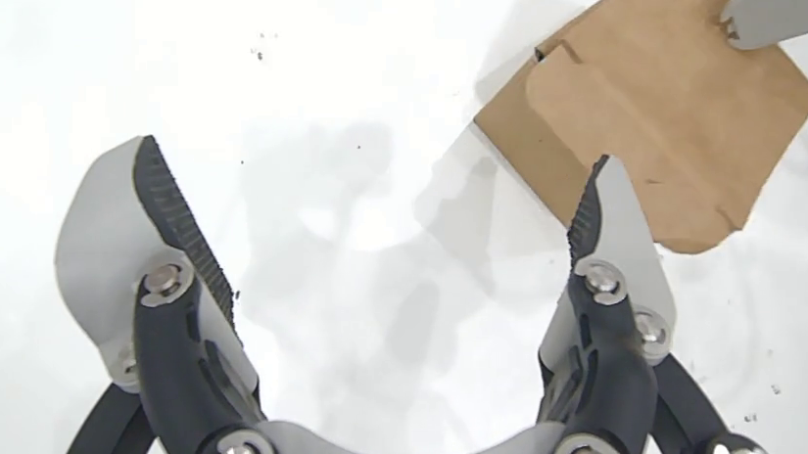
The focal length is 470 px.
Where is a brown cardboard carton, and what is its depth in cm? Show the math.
Pixel: (644, 78)
Endpoints: (571, 21), (745, 220)
Span in the image = √((745 - 571)² + (220 - 21)²) = 264 px
Physical span ≈ 9.0 cm
Depth = focal length × physical span / span in the image = 470 × 9.0 / 264 = 16.0 cm
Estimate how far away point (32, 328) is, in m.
0.185
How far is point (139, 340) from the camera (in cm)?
7.0
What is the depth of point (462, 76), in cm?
23.6
